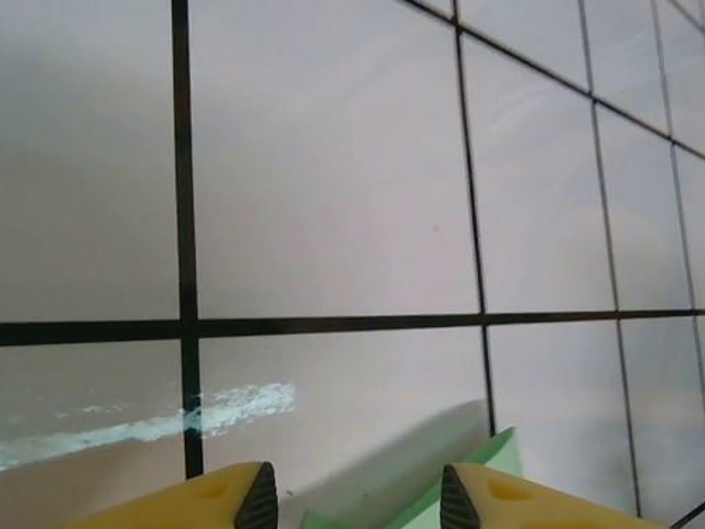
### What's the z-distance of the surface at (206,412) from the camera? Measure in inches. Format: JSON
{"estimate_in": 4.4}

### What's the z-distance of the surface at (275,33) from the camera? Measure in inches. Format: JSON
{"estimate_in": 5.5}

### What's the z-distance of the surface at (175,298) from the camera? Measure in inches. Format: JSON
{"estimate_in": 4.4}

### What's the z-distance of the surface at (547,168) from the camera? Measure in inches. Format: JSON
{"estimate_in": 8.7}

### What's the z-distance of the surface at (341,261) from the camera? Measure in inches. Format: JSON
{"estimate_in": 5.6}

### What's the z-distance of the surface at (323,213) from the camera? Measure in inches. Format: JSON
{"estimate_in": 5.5}

